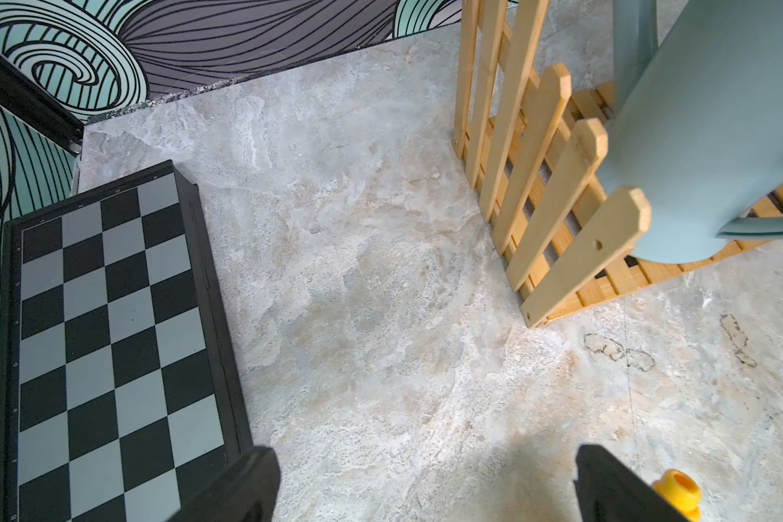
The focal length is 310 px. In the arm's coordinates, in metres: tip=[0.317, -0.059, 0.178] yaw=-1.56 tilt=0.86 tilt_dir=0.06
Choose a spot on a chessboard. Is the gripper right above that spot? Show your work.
Chessboard: pixel (122, 426)
Going straight down, the gripper lands at: (438, 435)
Gap right in the image: about -0.232 m
Gap up in the image: about 0.007 m
Image right, in the arm's axes = (cos(yaw), sin(yaw)) = (cos(-1.56), sin(-1.56)) = (0.011, -1.000)
Image up, in the arm's axes = (-sin(yaw), cos(yaw)) = (1.000, 0.011)
Move = gap right * image right + gap up * image up = -0.232 * (0.011, -1.000) + 0.007 * (1.000, 0.011) = (0.004, 0.232) m
New position = tip + move = (0.317, -0.059) + (0.004, 0.232) = (0.321, 0.173) m
Length of the move = sqrt(0.004^2 + 0.232^2) = 0.232 m
Lined up (within 0.02 m)? 0.232 >= 0.02, so no
